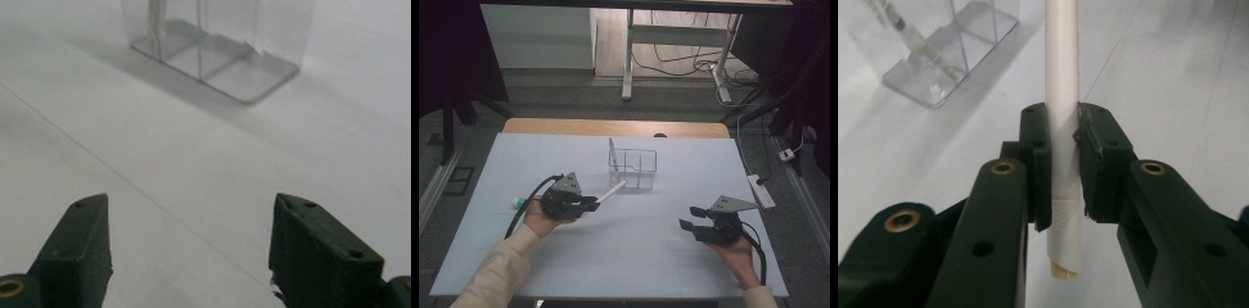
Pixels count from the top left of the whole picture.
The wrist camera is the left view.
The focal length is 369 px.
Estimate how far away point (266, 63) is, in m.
0.216
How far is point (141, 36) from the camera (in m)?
0.277
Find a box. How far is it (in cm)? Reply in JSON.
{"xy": [224, 43], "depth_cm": 21.4}
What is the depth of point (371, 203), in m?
0.178
